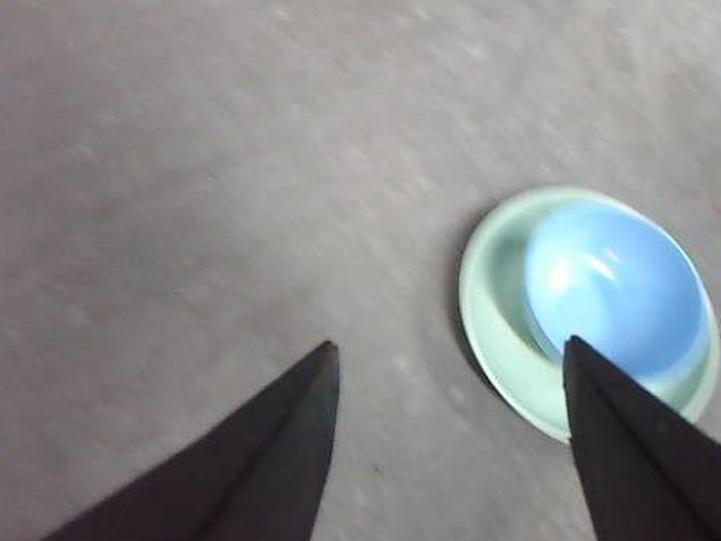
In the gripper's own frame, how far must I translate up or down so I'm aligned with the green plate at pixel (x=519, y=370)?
down 20.8 centimetres
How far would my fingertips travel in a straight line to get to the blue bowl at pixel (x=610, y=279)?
approximately 41.6 centimetres
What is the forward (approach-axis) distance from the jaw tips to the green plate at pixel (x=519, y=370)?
approximately 29.5 centimetres
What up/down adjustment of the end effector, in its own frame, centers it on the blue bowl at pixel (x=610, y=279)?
down 17.0 centimetres
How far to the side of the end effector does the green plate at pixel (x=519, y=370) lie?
right 4.6 centimetres
